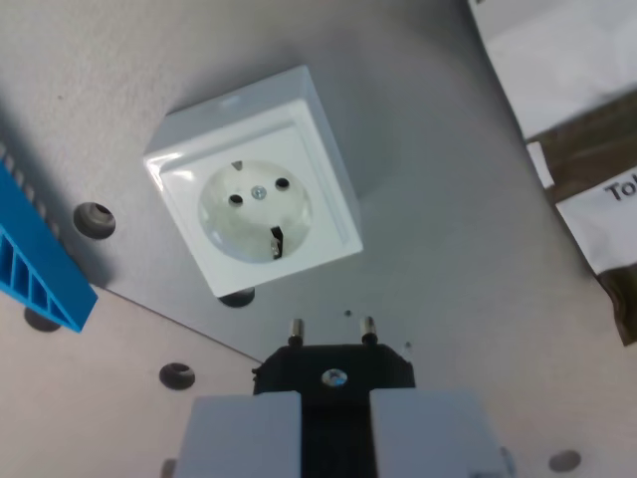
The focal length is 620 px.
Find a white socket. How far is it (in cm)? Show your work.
Location: (244, 164)
Edge pixels: (219, 97), (285, 275)
Span in pixels = √((285 − 219)² + (275 − 97)²) = 190 px
Physical span ≈ 7.2 cm
Distance from the camera = focal length × physical span / span in pixels = 620 × 7.2 / 190 = 23.5 cm
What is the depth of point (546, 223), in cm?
27.0
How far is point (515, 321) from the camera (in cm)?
29.4
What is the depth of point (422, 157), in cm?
25.6
